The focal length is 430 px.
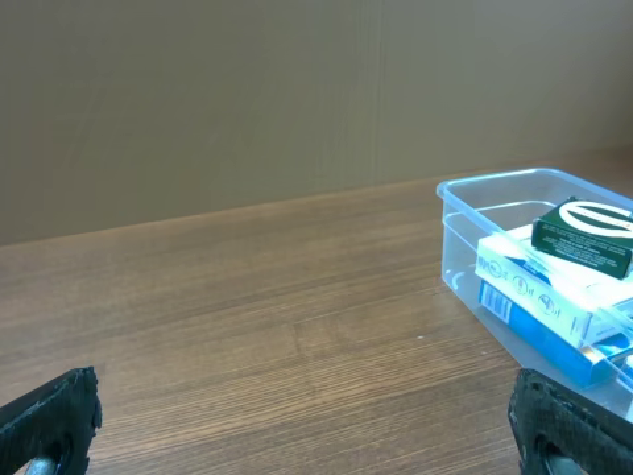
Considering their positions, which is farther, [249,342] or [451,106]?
[451,106]

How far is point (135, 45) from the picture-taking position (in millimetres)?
485

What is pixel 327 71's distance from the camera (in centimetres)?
56.0

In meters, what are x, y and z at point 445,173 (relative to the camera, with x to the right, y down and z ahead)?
(0.205, -0.102, 0.687)

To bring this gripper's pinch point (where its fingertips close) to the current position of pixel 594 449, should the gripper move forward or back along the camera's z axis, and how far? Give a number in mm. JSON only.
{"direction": "back", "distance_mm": 25}

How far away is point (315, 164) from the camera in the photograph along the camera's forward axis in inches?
24.38

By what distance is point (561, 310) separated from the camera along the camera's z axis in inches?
11.71

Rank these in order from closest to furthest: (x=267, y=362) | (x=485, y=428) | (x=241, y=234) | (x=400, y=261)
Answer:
(x=485, y=428)
(x=267, y=362)
(x=400, y=261)
(x=241, y=234)

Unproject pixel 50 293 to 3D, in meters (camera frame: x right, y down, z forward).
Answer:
(-0.283, 0.060, 0.447)

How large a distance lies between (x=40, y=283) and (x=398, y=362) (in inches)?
15.60

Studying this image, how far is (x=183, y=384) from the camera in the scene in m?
0.33

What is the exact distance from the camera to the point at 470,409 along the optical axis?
29.7 cm

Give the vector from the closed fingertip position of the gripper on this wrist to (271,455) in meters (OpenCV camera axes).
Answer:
(-0.026, 0.106, 0.178)

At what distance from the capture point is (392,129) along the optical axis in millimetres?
625

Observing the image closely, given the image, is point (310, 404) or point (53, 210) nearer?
point (310, 404)

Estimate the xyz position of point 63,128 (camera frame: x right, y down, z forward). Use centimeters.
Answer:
(-30.5, -13.1, 50.7)

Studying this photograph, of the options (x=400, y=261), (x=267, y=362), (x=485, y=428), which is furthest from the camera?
(x=400, y=261)

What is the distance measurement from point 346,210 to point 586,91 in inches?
17.48

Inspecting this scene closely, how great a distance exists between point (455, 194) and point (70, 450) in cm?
36.8

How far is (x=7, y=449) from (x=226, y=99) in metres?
0.52

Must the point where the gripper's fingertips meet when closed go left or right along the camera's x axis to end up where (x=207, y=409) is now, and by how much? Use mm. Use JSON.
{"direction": "left", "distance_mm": 76}

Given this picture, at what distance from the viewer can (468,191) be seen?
402 mm

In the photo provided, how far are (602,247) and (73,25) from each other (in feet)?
1.79

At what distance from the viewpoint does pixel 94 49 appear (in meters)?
0.48

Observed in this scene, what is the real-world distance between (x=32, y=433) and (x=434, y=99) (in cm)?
63.4

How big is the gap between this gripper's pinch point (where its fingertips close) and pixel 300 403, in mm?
231
